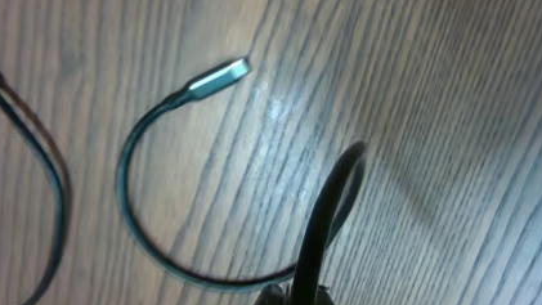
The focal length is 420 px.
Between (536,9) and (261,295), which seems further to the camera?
(261,295)

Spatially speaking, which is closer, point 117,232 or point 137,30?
point 137,30

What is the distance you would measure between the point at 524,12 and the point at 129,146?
200 millimetres

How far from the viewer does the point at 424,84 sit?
18.9 centimetres

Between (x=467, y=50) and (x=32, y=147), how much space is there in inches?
8.95

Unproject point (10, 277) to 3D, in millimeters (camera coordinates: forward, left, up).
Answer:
(259, 154, -74)

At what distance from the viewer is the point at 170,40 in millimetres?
207

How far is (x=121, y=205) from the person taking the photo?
23.3 centimetres

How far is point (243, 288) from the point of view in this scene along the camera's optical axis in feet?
0.76

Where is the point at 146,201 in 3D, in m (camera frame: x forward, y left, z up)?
(0.230, 0.066, -0.026)

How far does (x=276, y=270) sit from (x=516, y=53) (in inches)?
6.26

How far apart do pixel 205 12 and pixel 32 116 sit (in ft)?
0.36

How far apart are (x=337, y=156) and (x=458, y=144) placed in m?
0.06

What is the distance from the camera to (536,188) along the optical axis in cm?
18.9

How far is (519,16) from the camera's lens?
175 mm

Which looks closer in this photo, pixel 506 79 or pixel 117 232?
pixel 506 79

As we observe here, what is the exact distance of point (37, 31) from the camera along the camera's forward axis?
0.721 ft

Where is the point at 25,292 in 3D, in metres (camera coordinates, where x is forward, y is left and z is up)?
(0.260, 0.146, -0.084)

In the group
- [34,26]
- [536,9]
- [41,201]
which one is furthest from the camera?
[41,201]

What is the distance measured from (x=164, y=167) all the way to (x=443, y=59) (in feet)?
0.49

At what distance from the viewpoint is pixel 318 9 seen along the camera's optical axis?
191 millimetres

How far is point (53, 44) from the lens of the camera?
0.721 ft

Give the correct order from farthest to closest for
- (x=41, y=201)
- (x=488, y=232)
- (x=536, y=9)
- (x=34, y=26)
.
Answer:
1. (x=41, y=201)
2. (x=34, y=26)
3. (x=488, y=232)
4. (x=536, y=9)
